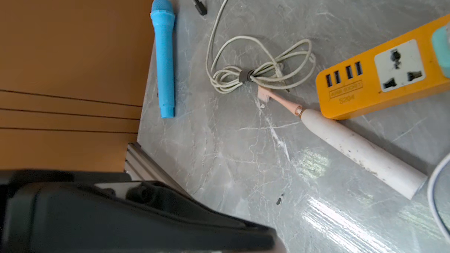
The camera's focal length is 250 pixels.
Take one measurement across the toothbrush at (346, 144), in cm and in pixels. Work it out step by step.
Actual size ≈ 21.7 cm
Opposite edges: (258, 90), (419, 188)
Size in the image = √((419 − 258)² + (188 − 90)²) = 188 px
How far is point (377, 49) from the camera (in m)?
0.233
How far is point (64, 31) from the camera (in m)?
0.535
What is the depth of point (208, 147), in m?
0.451
